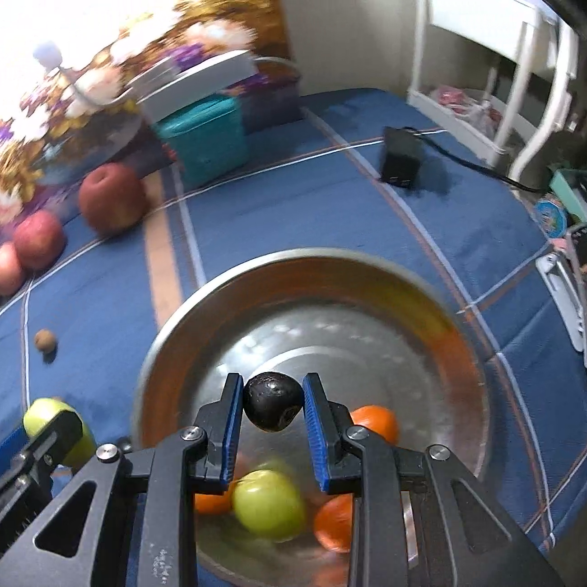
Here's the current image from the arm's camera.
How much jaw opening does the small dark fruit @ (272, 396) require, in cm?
Probably around 2.5 cm.
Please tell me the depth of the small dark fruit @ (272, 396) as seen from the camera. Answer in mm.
Looks like 109 mm.
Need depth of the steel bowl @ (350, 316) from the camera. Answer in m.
0.195 m, roughly.
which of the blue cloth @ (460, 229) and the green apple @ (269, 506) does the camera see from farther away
My answer is the blue cloth.
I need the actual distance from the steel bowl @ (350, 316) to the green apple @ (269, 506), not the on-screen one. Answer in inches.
About 5.4 in.
